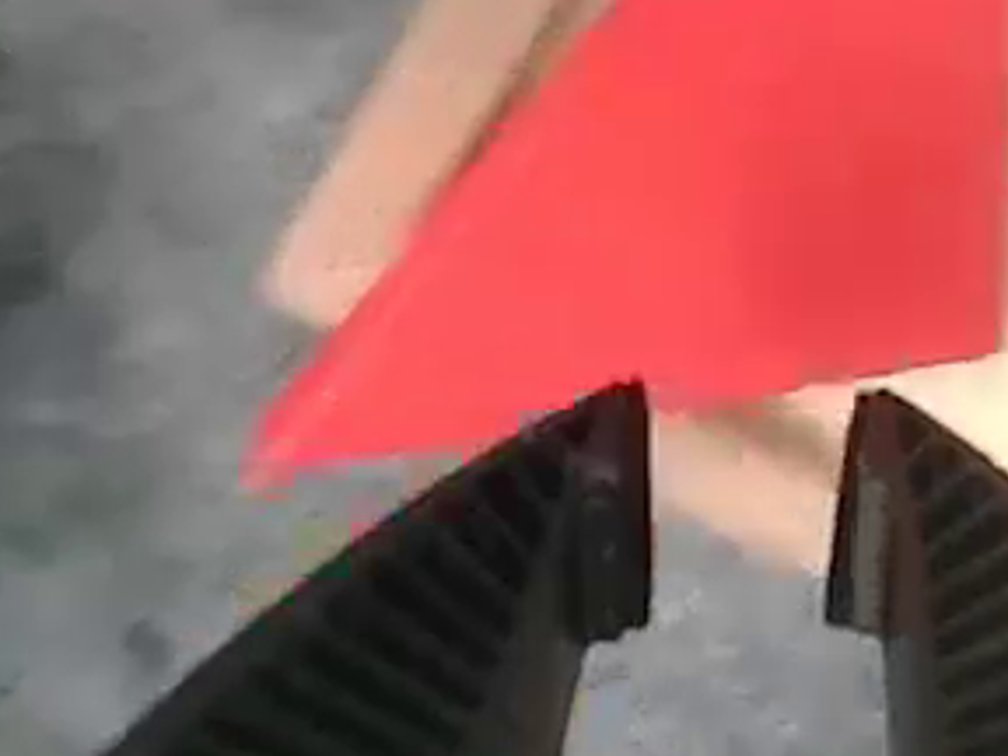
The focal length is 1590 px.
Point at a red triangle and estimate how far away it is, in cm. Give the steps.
Position in the image: (747, 201)
Opposite edges: (609, 4), (1000, 339)
Apparent size = sqrt((1000 - 609)**2 + (339 - 4)**2) = 515 px
True size ~ 5.2 cm
Distance = focal length * true size / apparent size = 1590 * 5.2 / 515 = 16.1 cm
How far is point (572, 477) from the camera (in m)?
0.111
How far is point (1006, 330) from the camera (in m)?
0.162
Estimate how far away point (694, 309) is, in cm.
15.8
